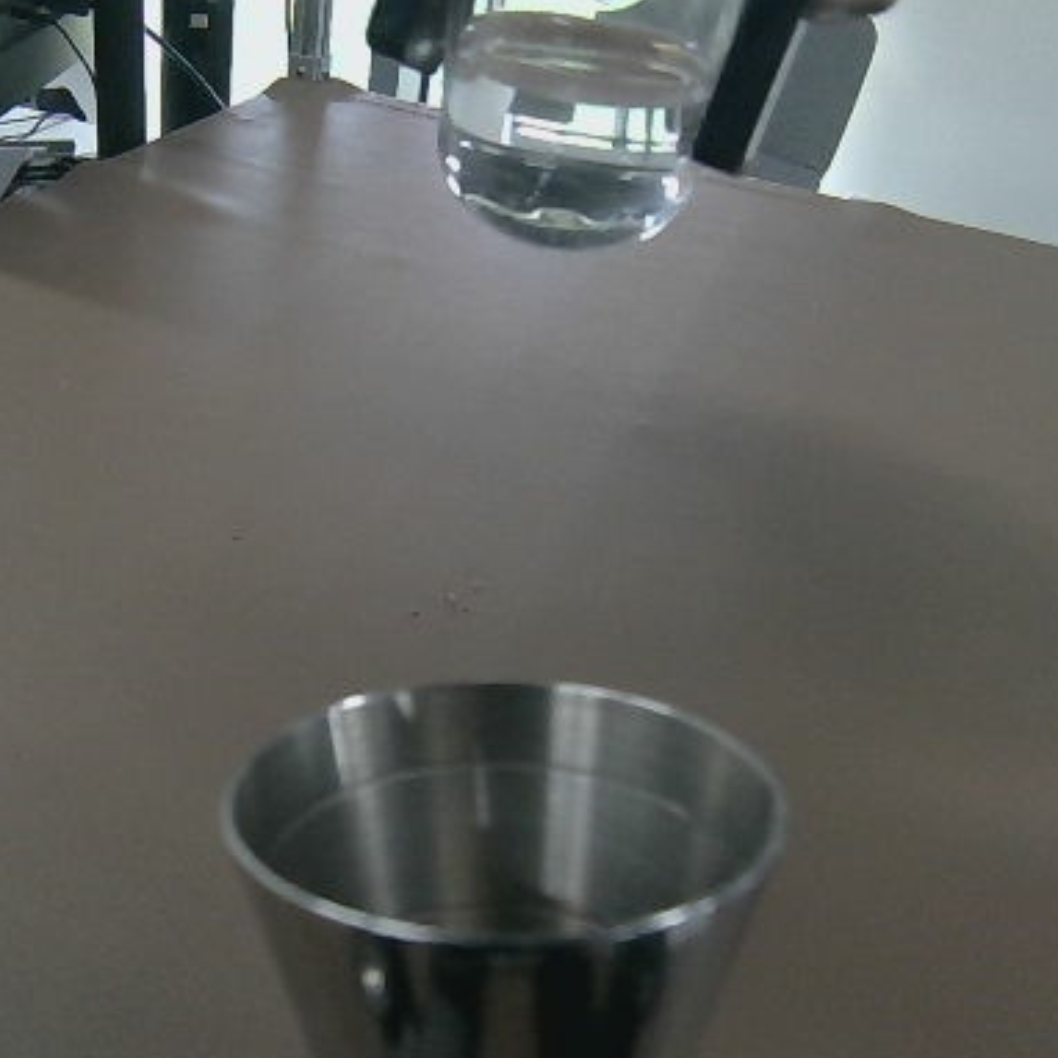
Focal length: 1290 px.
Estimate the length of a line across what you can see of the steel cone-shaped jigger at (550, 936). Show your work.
Real size ≈ 3.8 cm
Endpoints: (270, 936), (738, 936)
Apparent size = 738 - 270 = 468 px
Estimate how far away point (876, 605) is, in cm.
61.2
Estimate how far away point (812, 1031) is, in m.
0.405
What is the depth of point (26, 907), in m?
0.411
